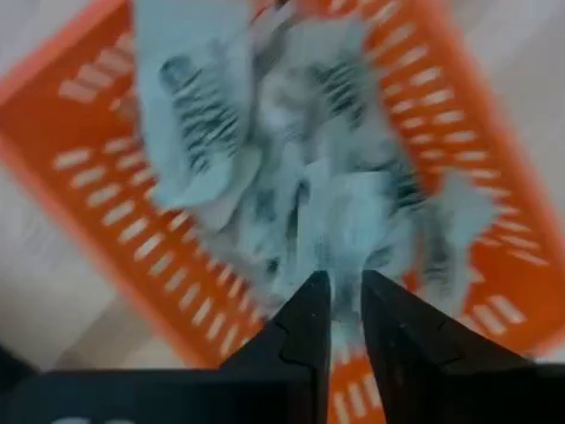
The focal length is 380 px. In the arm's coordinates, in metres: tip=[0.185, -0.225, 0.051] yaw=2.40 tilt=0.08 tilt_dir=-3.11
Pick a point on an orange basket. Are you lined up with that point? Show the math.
Orange basket: at (53, 130)
Spot straight below the gripper: (335, 262)
Gap right in the image ≈ -0.080 m
Gap up in the image ≈ 0.043 m
Image right, in the arm's axes = (cos(yaw), sin(yaw)) = (cos(2.40), sin(2.40)) = (-0.737, 0.675)
Image up, in the arm's axes = (-sin(yaw), cos(yaw)) = (-0.675, -0.737)
Move = gap right · image right + gap up · image up = -0.080 · (-0.737, 0.675) + 0.043 · (-0.675, -0.737) = (0.030, -0.086) m
Goal = tip + move = (0.185, -0.225) + (0.030, -0.086) = (0.215, -0.311) m
Length of the move = √(0.030² + (-0.086)²) = 0.091 m
Lined up (within 0.02 m)? 0.091 ≥ 0.02, so no
